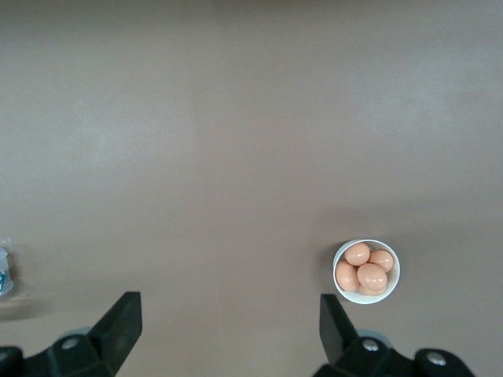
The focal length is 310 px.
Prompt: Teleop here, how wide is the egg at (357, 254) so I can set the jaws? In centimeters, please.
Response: About 4.6 centimeters

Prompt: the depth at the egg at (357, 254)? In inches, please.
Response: About 20.9 inches

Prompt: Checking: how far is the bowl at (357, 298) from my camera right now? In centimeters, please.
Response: About 53.9 centimeters

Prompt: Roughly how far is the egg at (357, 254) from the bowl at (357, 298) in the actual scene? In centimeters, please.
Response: About 7.9 centimeters

